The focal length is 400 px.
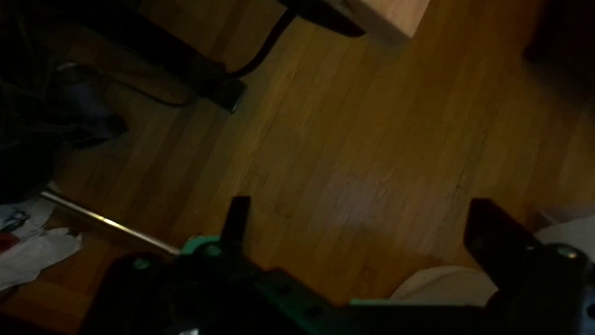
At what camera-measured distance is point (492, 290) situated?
0.908 meters

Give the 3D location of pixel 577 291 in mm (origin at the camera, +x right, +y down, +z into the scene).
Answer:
(63, 28, 93)

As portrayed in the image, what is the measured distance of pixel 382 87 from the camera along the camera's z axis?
1.143 meters

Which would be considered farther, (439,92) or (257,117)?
(439,92)

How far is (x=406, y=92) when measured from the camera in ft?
3.850

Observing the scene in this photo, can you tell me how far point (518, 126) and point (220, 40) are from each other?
996 millimetres

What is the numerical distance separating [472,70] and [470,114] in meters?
0.136

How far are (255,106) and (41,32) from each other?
19.07 inches

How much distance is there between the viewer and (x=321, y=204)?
107.2 centimetres

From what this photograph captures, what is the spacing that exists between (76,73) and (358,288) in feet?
2.883

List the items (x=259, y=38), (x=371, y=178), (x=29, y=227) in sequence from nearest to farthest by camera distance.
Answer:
(x=29, y=227) → (x=259, y=38) → (x=371, y=178)

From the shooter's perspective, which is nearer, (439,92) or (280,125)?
(280,125)

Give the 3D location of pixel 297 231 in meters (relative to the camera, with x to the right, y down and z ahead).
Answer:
(-0.001, 0.167, 1.046)

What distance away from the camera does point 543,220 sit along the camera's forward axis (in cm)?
133.3

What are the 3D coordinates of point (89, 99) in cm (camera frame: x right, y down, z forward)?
(-43.8, -14.3, 82.5)

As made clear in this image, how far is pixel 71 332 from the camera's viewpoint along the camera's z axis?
33.20 inches

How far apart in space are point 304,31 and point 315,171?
37.0 centimetres

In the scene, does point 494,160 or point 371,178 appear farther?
point 494,160

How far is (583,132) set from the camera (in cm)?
144.4

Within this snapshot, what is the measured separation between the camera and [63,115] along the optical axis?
796 millimetres

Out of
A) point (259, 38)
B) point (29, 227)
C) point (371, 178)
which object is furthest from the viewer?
point (371, 178)

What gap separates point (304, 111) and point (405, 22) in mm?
743

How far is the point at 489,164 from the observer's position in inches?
50.74
